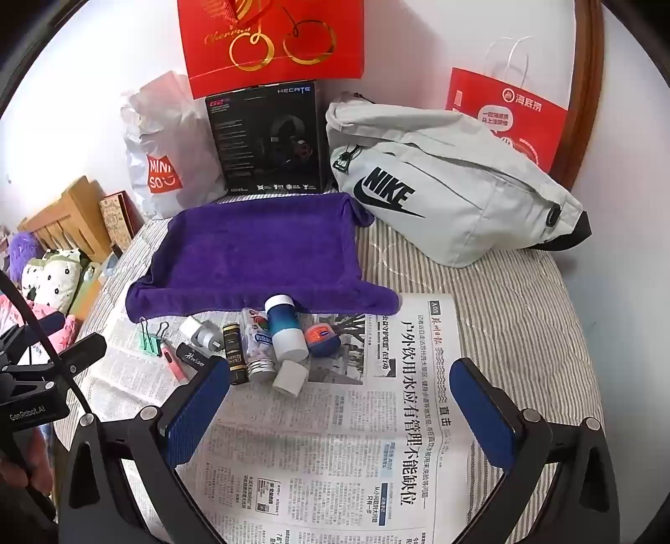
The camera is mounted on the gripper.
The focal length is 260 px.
1. Is the surface at <421, 181> or is the surface at <253, 214> the farther one from the camera?
the surface at <253, 214>
2. Any idea how far the surface at <270, 98> is from the surface at <253, 214>? Report lengths in inches.
8 in
3. closer to camera: the surface at <270, 98> or the surface at <250, 398>?
the surface at <250, 398>
4. please estimate depth for the surface at <403, 78>
Report lengths in inches.
14 in
5. Which is the more distant of the surface at <281, 404> and the surface at <213, 122>?
the surface at <213, 122>
